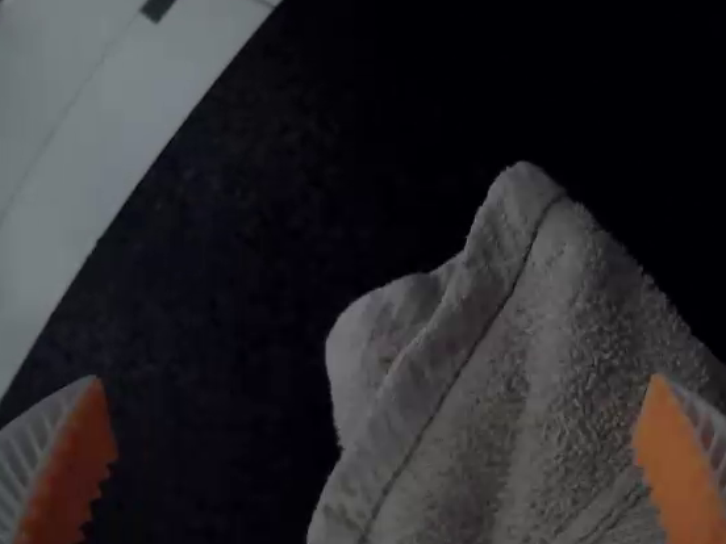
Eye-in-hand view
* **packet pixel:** Packet not visible
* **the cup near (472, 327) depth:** No cup in this image
